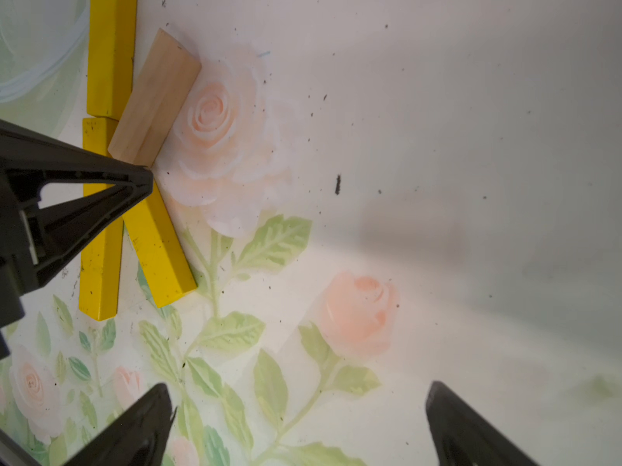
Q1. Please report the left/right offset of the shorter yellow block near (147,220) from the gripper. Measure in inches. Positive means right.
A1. -4.4

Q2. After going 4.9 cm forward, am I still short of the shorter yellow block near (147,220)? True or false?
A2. true

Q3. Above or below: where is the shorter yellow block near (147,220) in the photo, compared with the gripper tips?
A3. above

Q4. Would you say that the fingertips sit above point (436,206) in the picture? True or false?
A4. false

